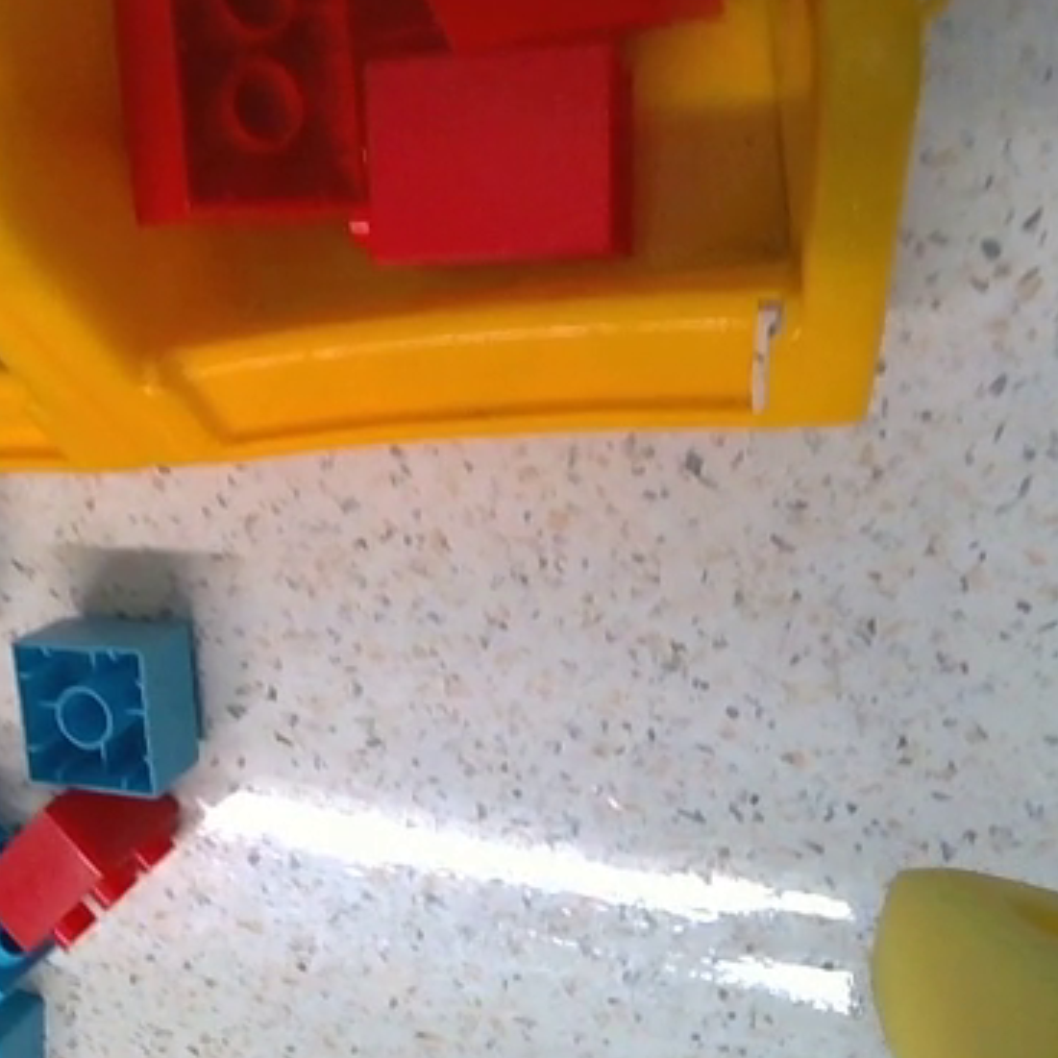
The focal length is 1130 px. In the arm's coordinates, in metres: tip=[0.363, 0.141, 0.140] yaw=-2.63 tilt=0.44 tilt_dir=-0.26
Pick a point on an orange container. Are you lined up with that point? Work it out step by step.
Orange container: at (407, 381)
Where the gripper would land: (614, 586)
Gap right in the picture: about -0.026 m
Gap up in the picture: about 0.041 m
Picture right, in the arm's axes = (cos(yaw), sin(yaw)) = (cos(-2.63), sin(-2.63)) = (-0.872, -0.490)
Picture up, in the arm's axes = (-sin(yaw), cos(yaw)) = (0.490, -0.872)
Move = gap right * picture right + gap up * picture up = -0.026 * (-0.872, -0.490) + 0.041 * (0.490, -0.872) = (0.043, -0.023) m
Target = tip + move = (0.363, 0.141) + (0.043, -0.023) = (0.406, 0.118) m
Distance to move = sqrt(0.043^2 + (-0.023)^2) = 0.049 m
Lined up (within 0.02 m)? 0.049 >= 0.02, so no
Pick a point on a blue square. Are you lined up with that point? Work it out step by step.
Blue square: at (105, 707)
Where the gripper would land: (614, 586)
Gap right in the picture: about -0.099 m
Gap up in the picture: about -0.026 m
Picture right, in the arm's axes = (cos(yaw), sin(yaw)) = (cos(-2.63), sin(-2.63)) = (-0.872, -0.490)
Picture up, in the arm's axes = (-sin(yaw), cos(yaw)) = (0.490, -0.872)
Move = gap right * picture right + gap up * picture up = -0.099 * (-0.872, -0.490) + (-0.026) * (0.490, -0.872) = (0.074, 0.071) m
Target = tip + move = (0.363, 0.141) + (0.074, 0.071) = (0.437, 0.212) m
Distance to move = sqrt(0.074^2 + 0.071^2) = 0.103 m
Lined up (within 0.02 m)? 0.103 >= 0.02, so no
